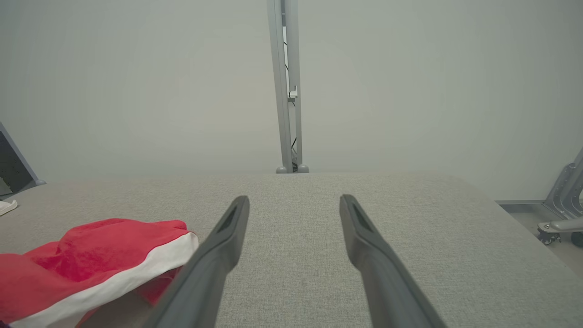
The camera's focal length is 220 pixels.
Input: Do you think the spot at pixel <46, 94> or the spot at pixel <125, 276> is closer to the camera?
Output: The spot at pixel <125, 276>.
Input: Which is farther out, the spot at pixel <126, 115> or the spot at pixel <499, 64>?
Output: The spot at pixel <126, 115>.
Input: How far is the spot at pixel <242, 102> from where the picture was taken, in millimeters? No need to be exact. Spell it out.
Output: Six hundred eighty-eight millimetres.
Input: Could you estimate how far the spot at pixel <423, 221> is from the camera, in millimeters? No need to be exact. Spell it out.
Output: Three hundred twenty-eight millimetres.
